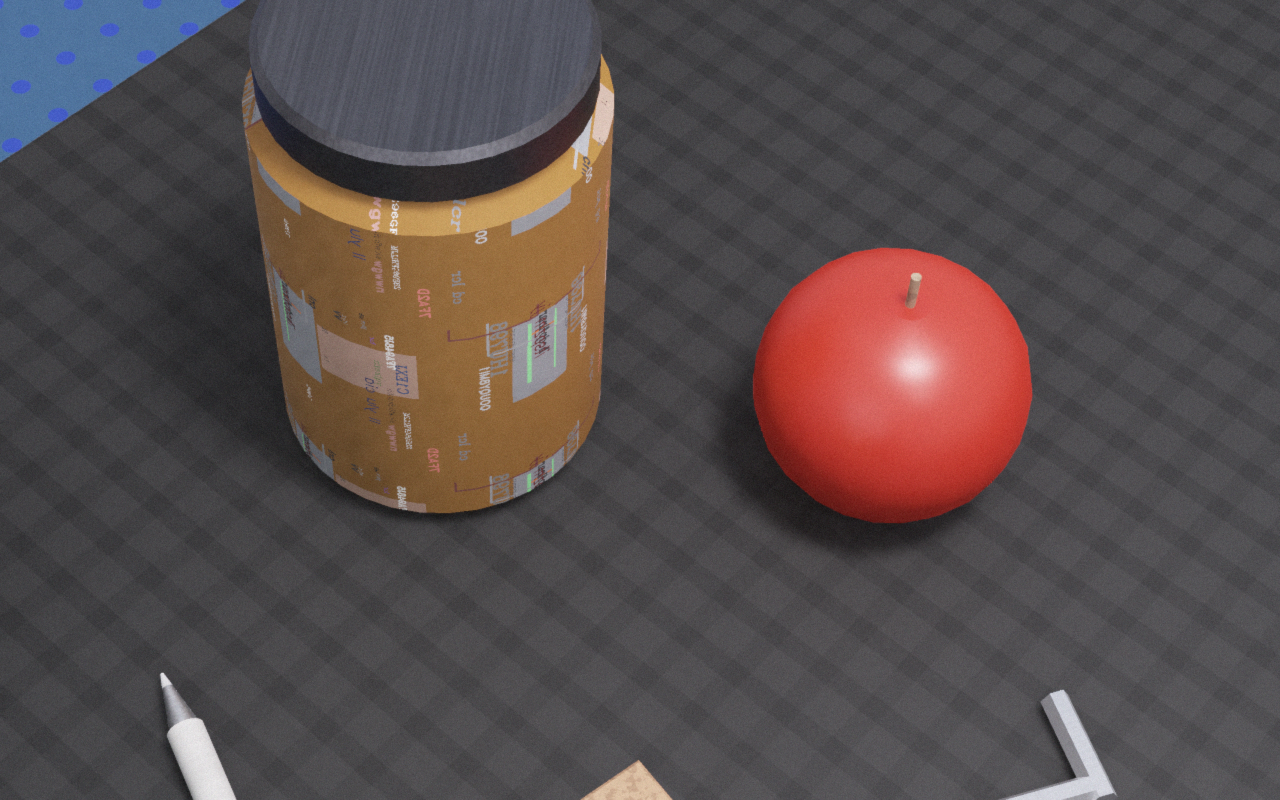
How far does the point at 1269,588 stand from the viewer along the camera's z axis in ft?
1.753

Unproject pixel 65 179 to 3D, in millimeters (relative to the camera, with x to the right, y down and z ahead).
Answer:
(-163, -63, 600)

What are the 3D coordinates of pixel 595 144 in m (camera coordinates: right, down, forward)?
(-0.010, -0.056, 0.462)

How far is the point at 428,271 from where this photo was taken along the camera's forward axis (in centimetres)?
45.5

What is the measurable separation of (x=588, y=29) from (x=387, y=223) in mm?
61

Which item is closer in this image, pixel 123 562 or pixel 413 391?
pixel 413 391

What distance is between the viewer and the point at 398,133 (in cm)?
43.6

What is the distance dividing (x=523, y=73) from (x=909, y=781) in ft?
0.619

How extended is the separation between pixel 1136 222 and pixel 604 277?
18.1cm

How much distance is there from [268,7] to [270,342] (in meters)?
0.132

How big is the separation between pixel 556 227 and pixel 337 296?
5.2 cm

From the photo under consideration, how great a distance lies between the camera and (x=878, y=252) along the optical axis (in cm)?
52.0

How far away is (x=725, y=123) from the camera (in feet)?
2.049

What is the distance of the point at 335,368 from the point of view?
0.493 metres

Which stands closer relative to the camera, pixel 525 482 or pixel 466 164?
pixel 466 164

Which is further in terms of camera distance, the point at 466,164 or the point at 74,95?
the point at 74,95

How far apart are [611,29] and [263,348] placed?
0.518 ft

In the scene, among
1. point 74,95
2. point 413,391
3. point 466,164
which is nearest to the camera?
point 466,164

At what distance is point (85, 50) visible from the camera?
5.331 ft

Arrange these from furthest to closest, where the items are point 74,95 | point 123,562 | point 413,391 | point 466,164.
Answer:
point 74,95
point 123,562
point 413,391
point 466,164

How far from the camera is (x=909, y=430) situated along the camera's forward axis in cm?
49.5

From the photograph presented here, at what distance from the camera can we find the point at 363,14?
0.457 meters

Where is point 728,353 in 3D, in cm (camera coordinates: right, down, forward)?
(2.4, -1.3, 57.2)
